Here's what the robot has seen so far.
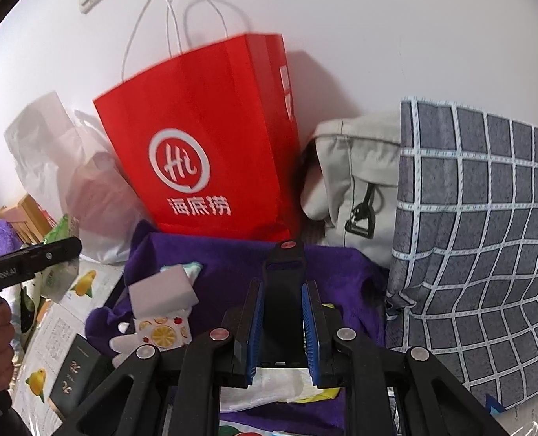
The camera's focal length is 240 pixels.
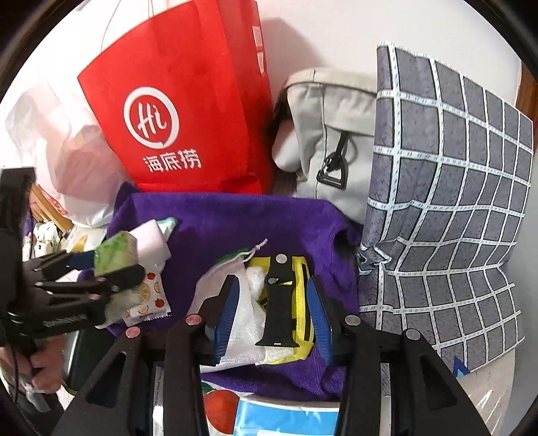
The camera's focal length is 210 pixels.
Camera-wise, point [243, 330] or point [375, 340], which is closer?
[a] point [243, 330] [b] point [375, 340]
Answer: b
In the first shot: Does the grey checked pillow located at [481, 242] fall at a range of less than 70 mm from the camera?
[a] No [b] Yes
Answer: a
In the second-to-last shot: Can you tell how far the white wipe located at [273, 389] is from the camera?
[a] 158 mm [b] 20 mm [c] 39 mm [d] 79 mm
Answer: a
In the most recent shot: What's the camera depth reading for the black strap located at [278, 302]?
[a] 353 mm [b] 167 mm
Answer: b
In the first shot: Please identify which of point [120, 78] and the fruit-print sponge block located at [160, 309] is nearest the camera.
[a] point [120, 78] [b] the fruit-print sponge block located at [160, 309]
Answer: b
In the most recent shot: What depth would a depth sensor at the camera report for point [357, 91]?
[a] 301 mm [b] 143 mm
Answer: b
